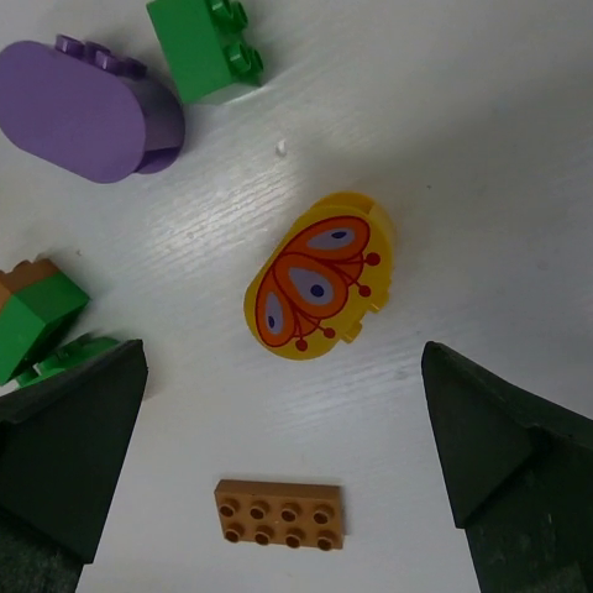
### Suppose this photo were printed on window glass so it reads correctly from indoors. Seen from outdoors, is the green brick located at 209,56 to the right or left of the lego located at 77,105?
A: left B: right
A

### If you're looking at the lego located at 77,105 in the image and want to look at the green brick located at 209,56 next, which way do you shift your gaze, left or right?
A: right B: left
A

